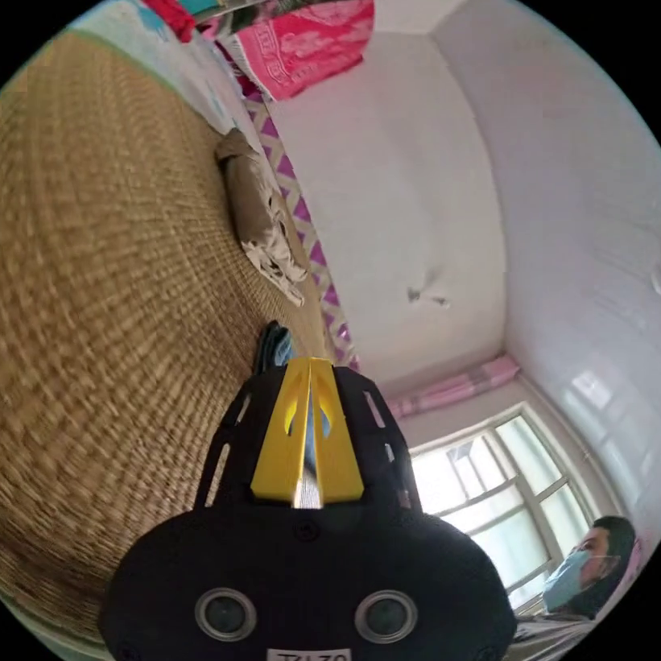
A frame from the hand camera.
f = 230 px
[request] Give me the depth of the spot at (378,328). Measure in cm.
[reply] It's 224 cm away.
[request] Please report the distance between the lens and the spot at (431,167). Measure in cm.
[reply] 153 cm, roughly.
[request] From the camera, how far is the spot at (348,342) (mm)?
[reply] 2279 mm.
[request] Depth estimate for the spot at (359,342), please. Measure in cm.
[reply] Close to 231 cm.
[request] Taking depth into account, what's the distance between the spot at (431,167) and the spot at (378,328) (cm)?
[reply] I'd say 156 cm.
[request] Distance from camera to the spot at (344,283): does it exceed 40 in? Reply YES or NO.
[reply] YES.
